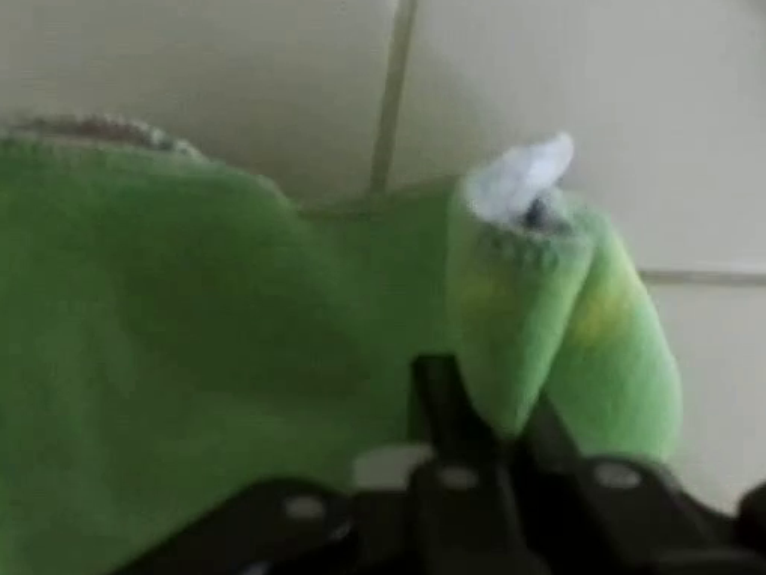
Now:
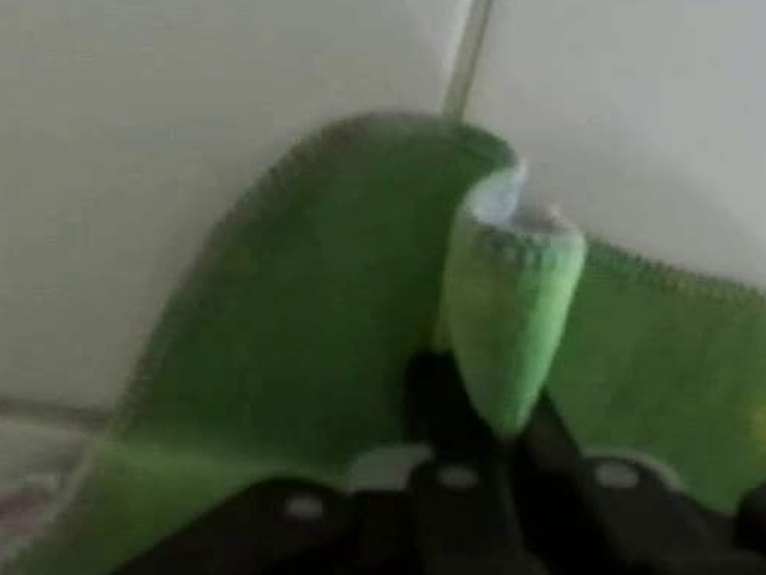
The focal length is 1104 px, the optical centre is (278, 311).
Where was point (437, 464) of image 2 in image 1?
on the gripper
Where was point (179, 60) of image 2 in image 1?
out of view
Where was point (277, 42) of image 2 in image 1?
out of view
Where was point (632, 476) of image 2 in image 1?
on the gripper
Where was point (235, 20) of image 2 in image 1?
out of view
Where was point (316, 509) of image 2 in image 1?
on the gripper
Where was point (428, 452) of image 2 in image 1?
on the gripper
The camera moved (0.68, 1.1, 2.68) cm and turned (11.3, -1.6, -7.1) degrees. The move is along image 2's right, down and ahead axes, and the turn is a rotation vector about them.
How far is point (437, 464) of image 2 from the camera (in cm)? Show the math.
In image 1: it moves with the camera, so can't triangulate
Depth ≈ 13.1 cm
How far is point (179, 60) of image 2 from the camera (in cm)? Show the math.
In image 1: out of view, so can't triangulate
Depth ≈ 15.8 cm
